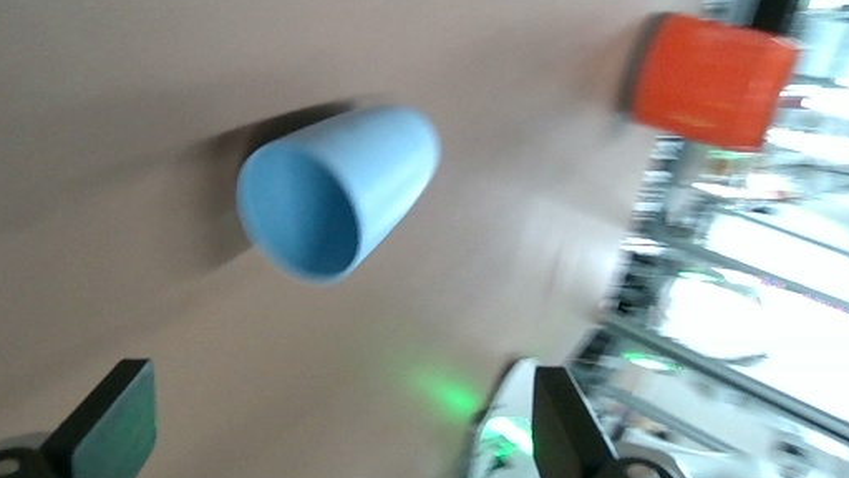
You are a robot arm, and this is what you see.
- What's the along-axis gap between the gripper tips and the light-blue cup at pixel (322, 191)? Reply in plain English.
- The axial distance from the jaws to the light-blue cup at pixel (322, 191) is 203 millimeters.
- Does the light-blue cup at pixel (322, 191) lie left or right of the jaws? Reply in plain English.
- From the hand's current position, the light-blue cup at pixel (322, 191) is to the left.
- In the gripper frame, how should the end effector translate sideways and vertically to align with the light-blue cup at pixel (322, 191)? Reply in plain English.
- In the tool frame, pointing the fingers straight at the light-blue cup at pixel (322, 191) calls for a shift of 25 millimeters left and 26 millimeters up.
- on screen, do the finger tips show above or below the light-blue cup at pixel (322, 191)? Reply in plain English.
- The finger tips appear below the light-blue cup at pixel (322, 191) in the photo.
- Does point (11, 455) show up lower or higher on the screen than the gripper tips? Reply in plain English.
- Point (11, 455) is lower in the shot.
